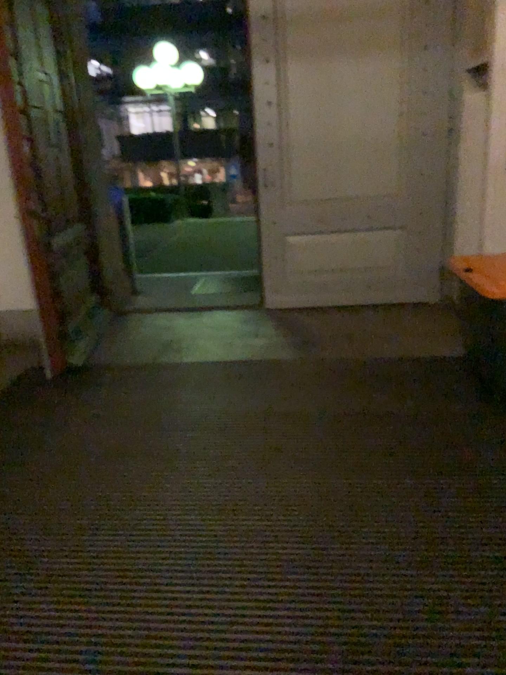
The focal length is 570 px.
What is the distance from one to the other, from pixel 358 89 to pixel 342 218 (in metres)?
1.00

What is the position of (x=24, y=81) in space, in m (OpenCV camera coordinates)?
(-1.36, -1.48, 3.37)

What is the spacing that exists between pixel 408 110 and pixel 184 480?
3.36 meters

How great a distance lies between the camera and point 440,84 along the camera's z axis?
170 inches

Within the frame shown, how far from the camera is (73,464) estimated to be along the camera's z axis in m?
2.79

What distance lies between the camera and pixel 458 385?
334 centimetres

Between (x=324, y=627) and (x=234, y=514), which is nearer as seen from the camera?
(x=324, y=627)

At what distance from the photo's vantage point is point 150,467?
107 inches

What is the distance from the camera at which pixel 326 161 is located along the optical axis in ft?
15.1

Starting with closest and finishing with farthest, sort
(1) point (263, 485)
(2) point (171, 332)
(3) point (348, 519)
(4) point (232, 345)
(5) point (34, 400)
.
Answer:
(3) point (348, 519)
(1) point (263, 485)
(5) point (34, 400)
(4) point (232, 345)
(2) point (171, 332)

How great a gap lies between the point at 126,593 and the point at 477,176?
12.8 ft

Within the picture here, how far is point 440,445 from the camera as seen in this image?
272cm

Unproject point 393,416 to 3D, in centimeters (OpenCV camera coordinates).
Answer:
(76, 47, 305)

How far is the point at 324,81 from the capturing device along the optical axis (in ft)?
14.5

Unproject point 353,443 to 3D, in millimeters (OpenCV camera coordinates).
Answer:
(505, 562, 2818)

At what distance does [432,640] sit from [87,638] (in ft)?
3.50

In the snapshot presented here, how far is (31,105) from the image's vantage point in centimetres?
339

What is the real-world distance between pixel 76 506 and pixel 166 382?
1.31 meters

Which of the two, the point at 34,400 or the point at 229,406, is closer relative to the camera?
the point at 229,406

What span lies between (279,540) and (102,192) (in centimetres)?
351

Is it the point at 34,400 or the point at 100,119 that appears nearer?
the point at 34,400

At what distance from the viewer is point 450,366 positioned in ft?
11.9

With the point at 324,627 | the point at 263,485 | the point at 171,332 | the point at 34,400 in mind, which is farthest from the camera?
the point at 171,332
